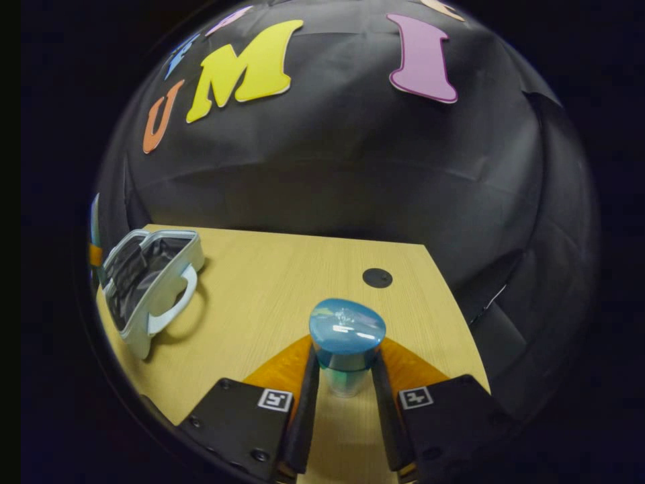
**Say how far the blue-capped bottle at (347, 335) is from the point at (475, 316).**
92.9 cm.

**From where the camera stands, is the point at (247, 224) or the table at (263, 281) closer?**
The table at (263, 281).

**How far from the camera would you say the blue-capped bottle at (347, 335) is?**
9.6 cm.

**Give the depth of the point at (201, 324) relative to the camera.**
29.8 cm.

**How far do you reckon the point at (383, 191) is from the table at (263, 281)?**
38.8 cm.

**What is the depth value of the point at (286, 263)?**
46.5 cm.

